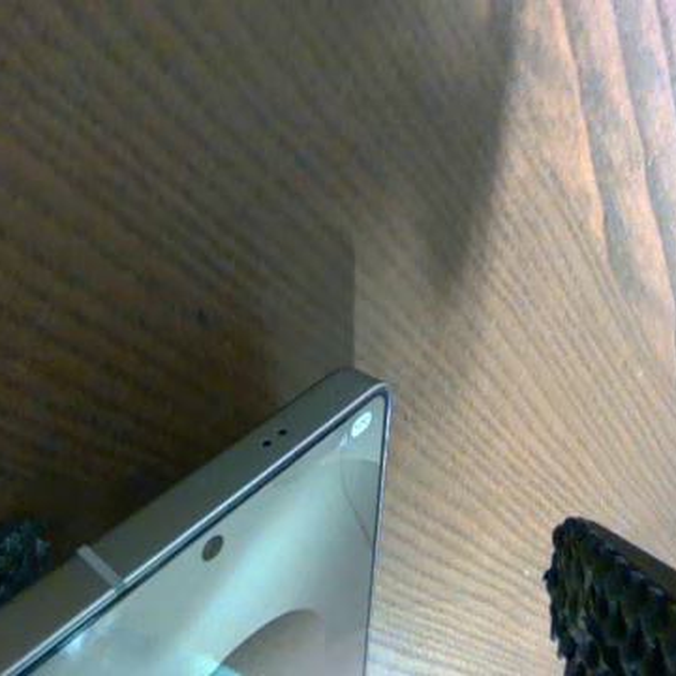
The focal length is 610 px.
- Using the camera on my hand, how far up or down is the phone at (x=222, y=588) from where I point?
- 0.6 cm down
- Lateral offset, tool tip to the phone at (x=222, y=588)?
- 1.1 cm to the left
